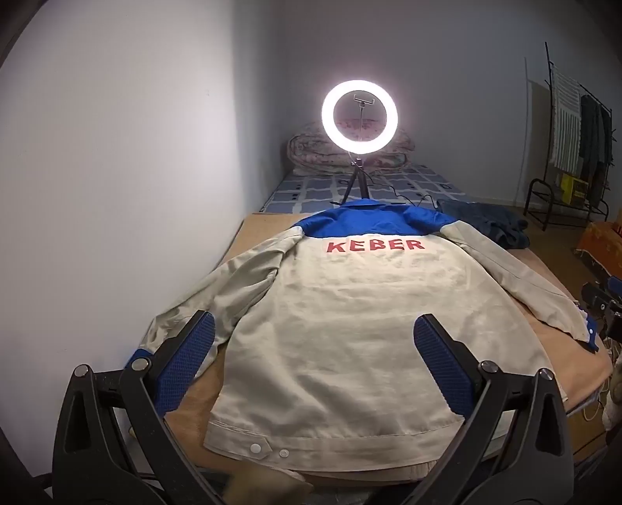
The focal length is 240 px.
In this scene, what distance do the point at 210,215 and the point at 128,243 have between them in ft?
0.937

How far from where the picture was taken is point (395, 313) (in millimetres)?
396

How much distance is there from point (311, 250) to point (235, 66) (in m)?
0.665

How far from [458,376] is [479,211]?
2.550ft

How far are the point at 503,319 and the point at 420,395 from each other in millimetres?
236

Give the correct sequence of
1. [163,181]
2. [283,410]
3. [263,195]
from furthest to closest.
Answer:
1. [263,195]
2. [163,181]
3. [283,410]

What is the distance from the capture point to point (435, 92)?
4.422 feet

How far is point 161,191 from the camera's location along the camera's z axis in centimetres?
37.0

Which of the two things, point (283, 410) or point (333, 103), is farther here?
point (333, 103)

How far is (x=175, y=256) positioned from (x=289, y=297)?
0.803 ft

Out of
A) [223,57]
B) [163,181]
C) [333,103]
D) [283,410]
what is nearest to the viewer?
[283,410]

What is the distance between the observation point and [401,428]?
0.754 feet

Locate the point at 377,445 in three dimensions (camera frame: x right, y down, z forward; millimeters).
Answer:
(81, 237, 214)

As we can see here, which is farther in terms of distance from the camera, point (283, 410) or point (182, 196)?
point (182, 196)

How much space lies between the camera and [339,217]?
73.4 centimetres

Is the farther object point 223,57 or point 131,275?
point 223,57

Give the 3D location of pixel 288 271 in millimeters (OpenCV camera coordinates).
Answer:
(-51, 42, 531)

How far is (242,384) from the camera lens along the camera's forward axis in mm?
295

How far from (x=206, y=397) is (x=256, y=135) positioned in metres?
0.923

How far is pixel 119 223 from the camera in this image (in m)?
0.270

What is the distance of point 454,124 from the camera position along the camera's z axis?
4.786 feet

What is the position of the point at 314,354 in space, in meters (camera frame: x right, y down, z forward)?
(0.005, 0.158, 0.349)

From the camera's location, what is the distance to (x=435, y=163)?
1641mm
